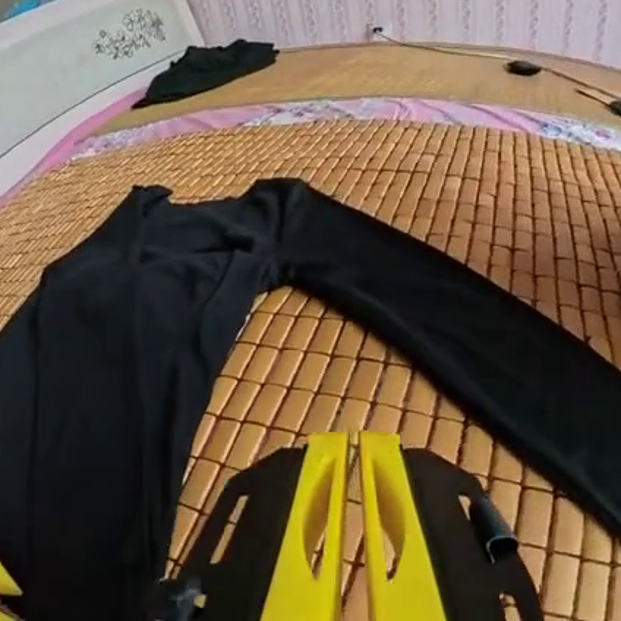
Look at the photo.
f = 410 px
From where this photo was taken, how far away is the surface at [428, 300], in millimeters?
382 millimeters or so.

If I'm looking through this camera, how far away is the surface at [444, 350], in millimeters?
The camera is 331 millimeters from the surface at [444, 350].

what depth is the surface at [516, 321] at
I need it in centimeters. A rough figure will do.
35 centimeters.

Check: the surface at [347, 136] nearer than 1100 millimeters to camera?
yes

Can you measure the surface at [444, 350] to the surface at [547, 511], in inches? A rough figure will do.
My estimate is 6 inches.

